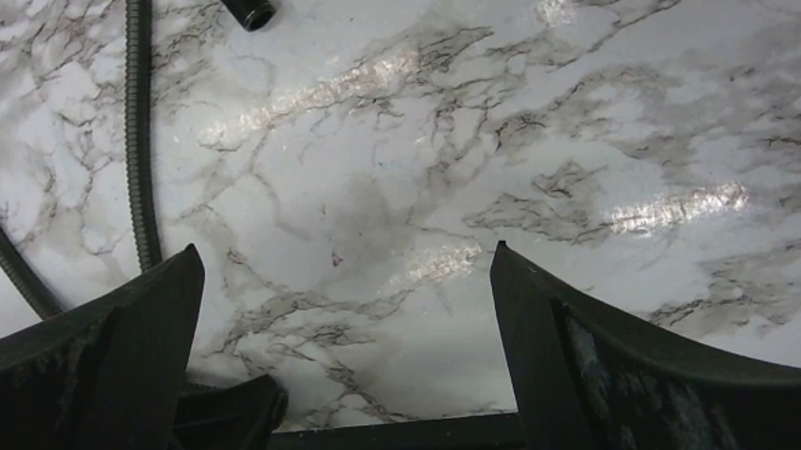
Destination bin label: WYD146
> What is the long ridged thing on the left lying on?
It is lying on a white and grey marble-patterned surface.
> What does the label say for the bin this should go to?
WYD146
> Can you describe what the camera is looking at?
The camera looks down at a pale, marble-patterned surface with shiny patches of reflected light. Dark, ridged tubing runs along the left side, and the end of a black cylindrical piece pokes in at the top. Two dark gripper fingers reach in from the bottom corners.
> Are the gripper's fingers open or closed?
Open, with a gap between them
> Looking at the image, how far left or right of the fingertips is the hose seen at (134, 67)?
0.134 m left
